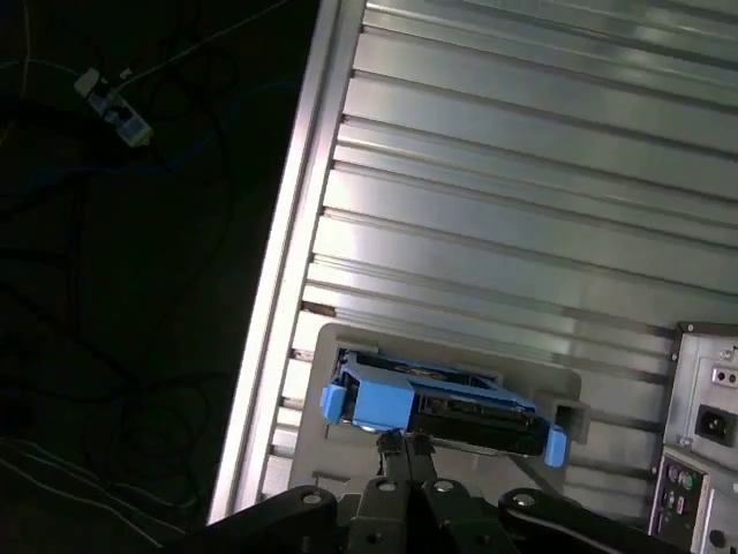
Is the distance from the camera to the surface at column 258, row 521 greater than the distance to the surface at column 205, row 414?
Nope

How far away from the viewer does the surface at column 308, row 446 sit?
35.8 centimetres from the camera.

I want to know how far the surface at column 516, row 433 is from the camera.
About 21.8 centimetres from the camera.

Find the distance between the surface at column 374, row 61 and the camera.
Approximately 38.1 centimetres.

What's the distance from my viewpoint to the surface at column 96, row 516?
116.7 centimetres, roughly.

Work out how far the surface at column 24, row 241 is from the camera's viewpoint.
114.5 centimetres, roughly.

For the log: distance between the surface at column 205, row 414 and the surface at column 516, row 433?
It's about 110.5 centimetres.

What distance separates the surface at column 374, row 61 from the surface at column 258, row 521?
It comes to 37.1 centimetres.

